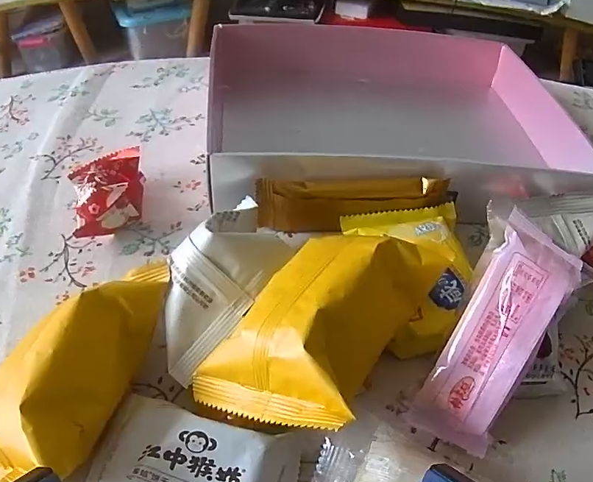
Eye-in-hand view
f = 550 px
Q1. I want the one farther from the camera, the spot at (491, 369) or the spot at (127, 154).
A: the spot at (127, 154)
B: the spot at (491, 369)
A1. A: the spot at (127, 154)

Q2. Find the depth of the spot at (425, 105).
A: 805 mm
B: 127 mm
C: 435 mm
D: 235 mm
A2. C: 435 mm

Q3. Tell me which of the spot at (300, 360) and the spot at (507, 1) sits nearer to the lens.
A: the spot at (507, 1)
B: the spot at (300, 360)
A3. B: the spot at (300, 360)

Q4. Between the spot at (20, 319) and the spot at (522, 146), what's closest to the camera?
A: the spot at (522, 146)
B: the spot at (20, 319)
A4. B: the spot at (20, 319)

